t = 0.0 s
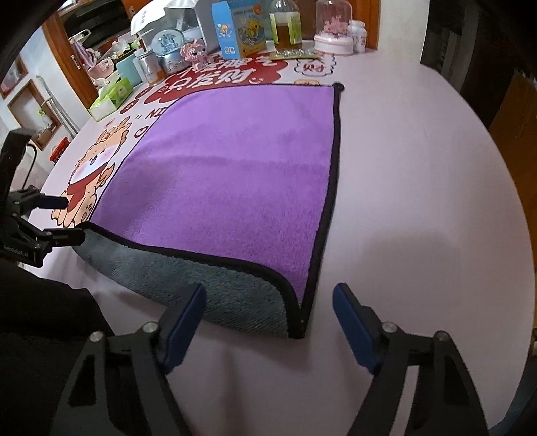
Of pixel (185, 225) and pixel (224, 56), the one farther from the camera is pixel (224, 56).
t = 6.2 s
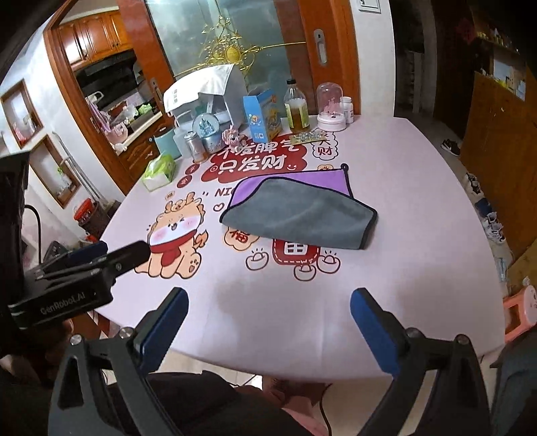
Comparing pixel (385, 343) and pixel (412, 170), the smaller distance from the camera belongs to pixel (385, 343).
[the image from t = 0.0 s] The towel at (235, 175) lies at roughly 193 millimetres from the camera.
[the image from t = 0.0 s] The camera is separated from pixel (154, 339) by 65 millimetres.
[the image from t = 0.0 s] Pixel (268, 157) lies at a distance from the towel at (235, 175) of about 38 millimetres.
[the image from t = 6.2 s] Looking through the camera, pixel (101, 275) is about 90 millimetres away.
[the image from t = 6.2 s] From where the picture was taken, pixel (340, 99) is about 563 millimetres away.
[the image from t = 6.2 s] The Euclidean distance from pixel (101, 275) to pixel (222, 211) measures 409 millimetres.
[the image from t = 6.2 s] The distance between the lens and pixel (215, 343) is 301 millimetres.
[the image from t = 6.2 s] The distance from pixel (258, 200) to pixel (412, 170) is 431 millimetres.
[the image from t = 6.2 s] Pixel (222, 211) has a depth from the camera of 492 millimetres.
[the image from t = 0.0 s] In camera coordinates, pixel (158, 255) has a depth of 159 millimetres.
